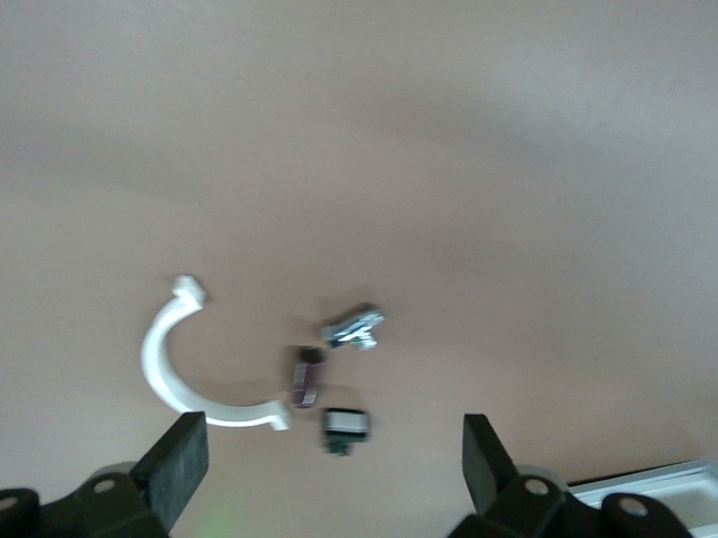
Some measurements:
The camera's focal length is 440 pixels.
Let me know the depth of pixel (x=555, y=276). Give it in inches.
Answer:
17 inches.
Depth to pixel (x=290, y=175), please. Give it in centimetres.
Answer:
37 centimetres.
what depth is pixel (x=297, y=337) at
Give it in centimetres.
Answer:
45 centimetres.
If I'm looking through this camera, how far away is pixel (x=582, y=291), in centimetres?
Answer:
46 centimetres.
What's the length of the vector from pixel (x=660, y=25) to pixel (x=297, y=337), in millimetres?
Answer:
418 millimetres.
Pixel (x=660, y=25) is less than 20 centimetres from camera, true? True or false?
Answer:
False.
